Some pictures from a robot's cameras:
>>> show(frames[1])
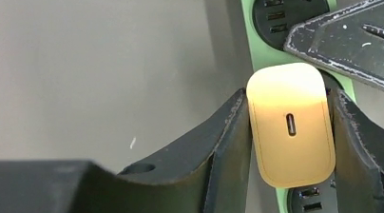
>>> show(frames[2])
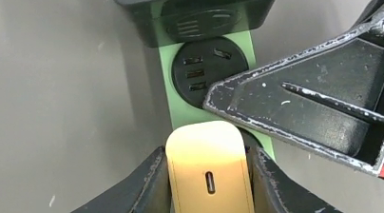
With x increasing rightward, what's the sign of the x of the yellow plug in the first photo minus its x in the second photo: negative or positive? positive
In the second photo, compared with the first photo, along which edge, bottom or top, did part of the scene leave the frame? bottom
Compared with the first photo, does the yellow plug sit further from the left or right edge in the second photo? right
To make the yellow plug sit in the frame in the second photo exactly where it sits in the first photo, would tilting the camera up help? no
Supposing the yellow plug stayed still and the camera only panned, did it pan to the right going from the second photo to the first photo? no
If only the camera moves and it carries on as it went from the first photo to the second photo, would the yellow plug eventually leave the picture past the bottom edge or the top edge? the bottom edge
